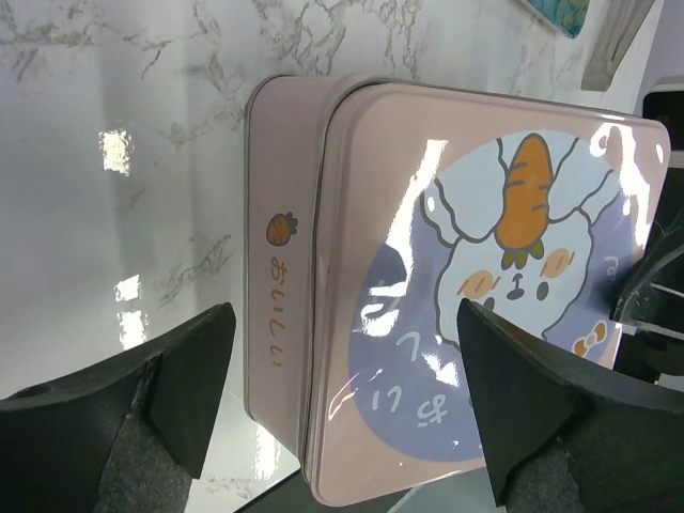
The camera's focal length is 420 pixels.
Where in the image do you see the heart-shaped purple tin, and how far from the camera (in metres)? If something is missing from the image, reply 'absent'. absent
Does the photo show a pink tin? Answer yes or no. Yes
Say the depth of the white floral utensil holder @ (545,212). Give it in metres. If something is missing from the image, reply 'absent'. absent
